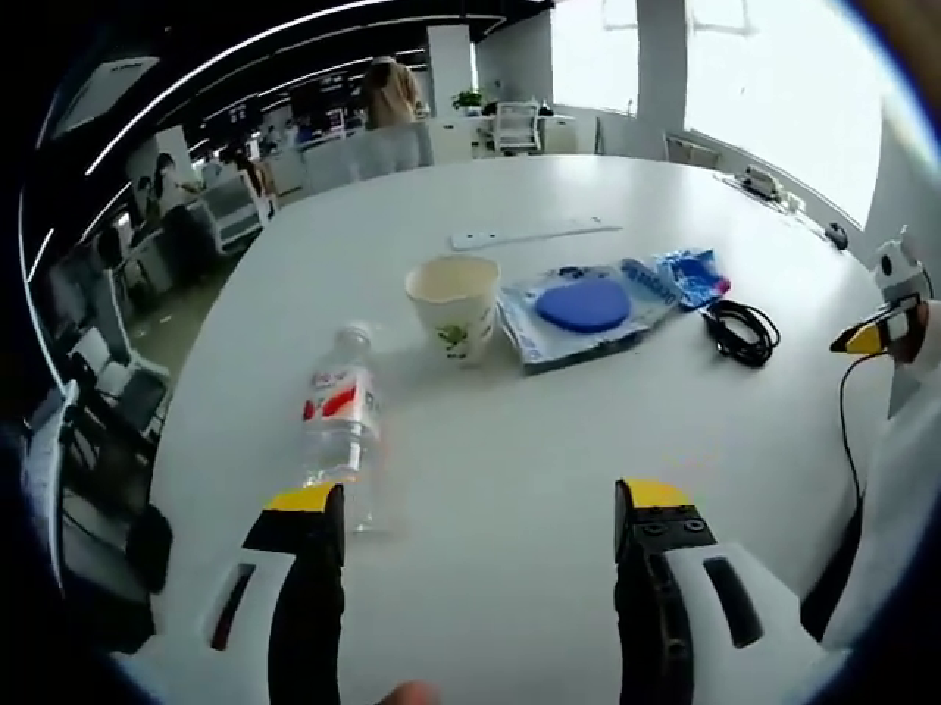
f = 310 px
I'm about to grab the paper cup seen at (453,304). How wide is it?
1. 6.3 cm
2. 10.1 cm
1
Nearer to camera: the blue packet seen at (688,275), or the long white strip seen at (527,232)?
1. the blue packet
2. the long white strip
1
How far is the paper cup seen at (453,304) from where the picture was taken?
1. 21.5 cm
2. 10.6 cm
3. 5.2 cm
1
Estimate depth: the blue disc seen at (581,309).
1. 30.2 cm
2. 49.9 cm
1
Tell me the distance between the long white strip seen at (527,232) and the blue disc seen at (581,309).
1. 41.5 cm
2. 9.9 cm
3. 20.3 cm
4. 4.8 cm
3
